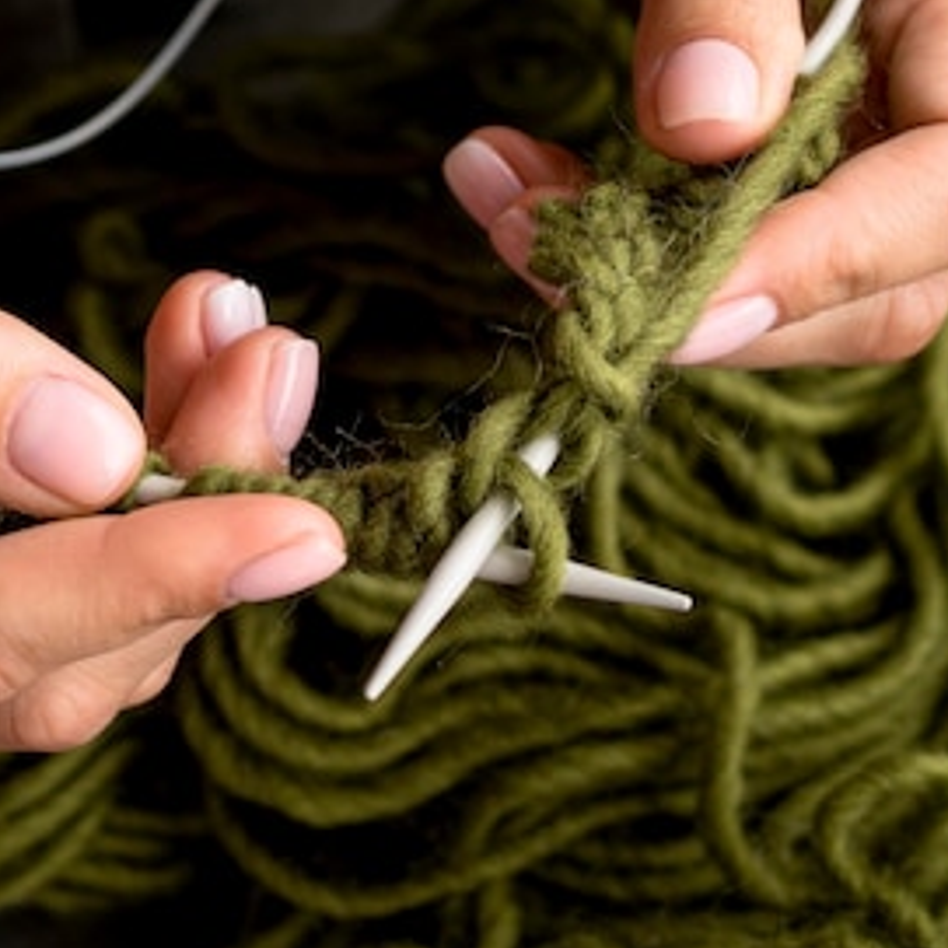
The distance from the camera to the white knitting needle seen at (494, 561) comes out to 428 millimeters.
